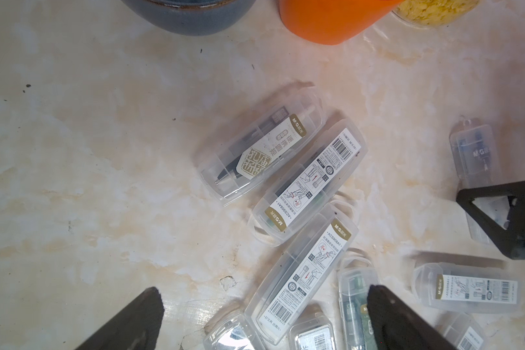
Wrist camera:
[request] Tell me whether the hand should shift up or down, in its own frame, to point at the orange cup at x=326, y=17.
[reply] Shift up.
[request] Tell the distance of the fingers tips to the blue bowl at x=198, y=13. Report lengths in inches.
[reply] About 6.5 in from the blue bowl at x=198, y=13.
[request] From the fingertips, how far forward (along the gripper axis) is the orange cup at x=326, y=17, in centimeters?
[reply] 15.3 cm or so.
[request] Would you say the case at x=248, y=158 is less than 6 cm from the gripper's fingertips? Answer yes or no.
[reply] No.
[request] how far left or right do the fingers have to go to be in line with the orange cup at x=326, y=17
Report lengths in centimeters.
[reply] Roughly 5.2 cm right.
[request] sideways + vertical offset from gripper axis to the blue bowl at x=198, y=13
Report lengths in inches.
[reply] It's 1.7 in left and 4.5 in up in the gripper's frame.
